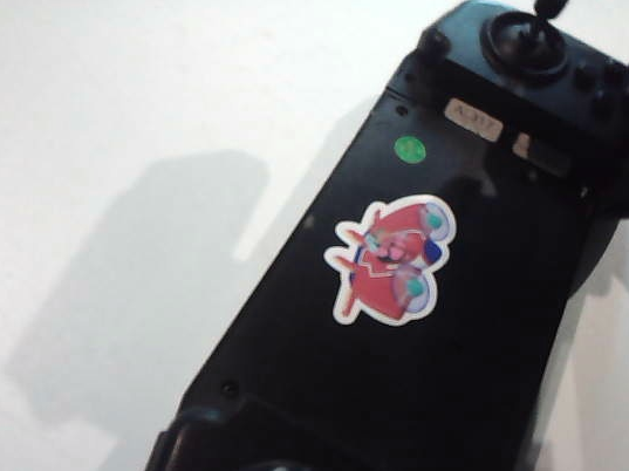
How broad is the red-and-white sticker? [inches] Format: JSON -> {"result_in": 1.4}
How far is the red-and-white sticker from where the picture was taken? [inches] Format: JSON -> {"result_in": 5.9}
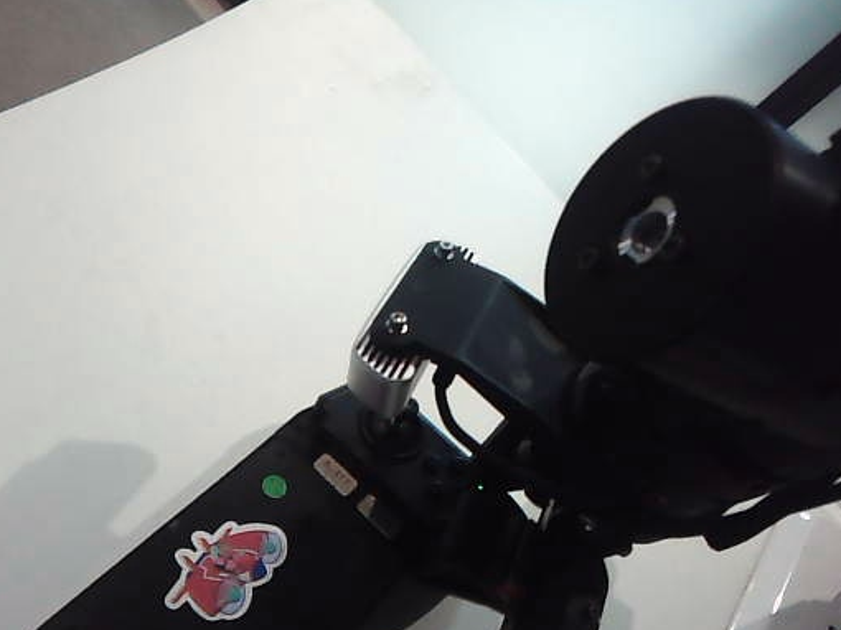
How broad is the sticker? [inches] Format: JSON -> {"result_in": 1.5}
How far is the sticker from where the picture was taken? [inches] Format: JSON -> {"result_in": 11.1}
